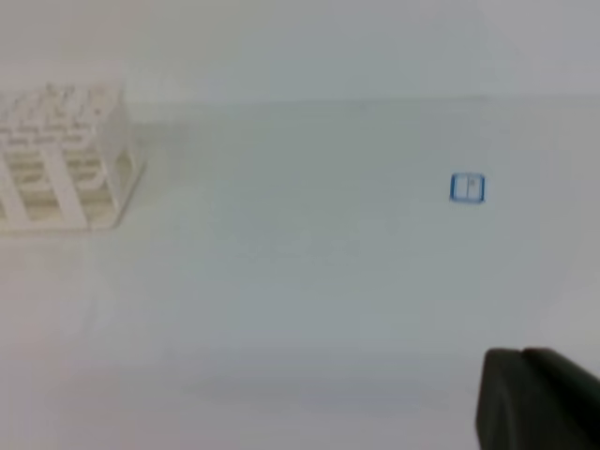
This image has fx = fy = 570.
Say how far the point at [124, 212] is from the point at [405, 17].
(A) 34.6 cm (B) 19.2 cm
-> A
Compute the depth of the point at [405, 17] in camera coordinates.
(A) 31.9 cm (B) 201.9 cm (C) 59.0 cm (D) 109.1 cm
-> C
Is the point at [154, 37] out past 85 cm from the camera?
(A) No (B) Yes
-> A
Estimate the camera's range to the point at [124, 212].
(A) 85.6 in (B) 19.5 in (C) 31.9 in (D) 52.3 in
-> B
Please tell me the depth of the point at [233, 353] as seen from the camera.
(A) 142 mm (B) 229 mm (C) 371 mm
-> C
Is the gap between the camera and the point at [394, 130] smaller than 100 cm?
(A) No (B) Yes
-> B
